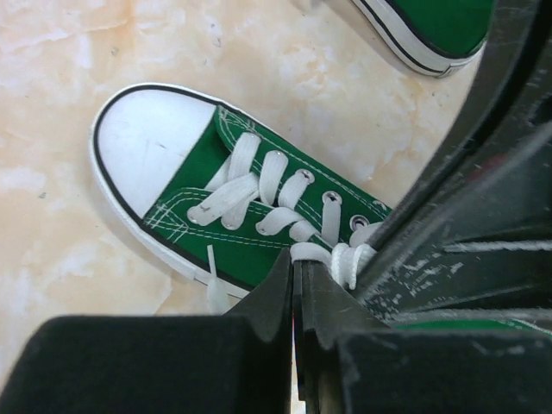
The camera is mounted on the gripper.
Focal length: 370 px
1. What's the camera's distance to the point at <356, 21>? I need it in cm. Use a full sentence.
The z-distance from the camera to the point at <356, 21> is 27.5 cm.
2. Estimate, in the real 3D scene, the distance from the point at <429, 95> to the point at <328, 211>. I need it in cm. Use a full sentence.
The vector from the point at <429, 95> to the point at <328, 211> has a length of 15.6 cm.
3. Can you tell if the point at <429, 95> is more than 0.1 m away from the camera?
yep
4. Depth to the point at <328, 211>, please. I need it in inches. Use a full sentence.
From the viewpoint of this photo, the point at <328, 211> is 6.7 in away.
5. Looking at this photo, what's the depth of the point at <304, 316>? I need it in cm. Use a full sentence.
The point at <304, 316> appears at a camera distance of 8.4 cm.
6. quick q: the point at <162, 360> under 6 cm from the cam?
yep
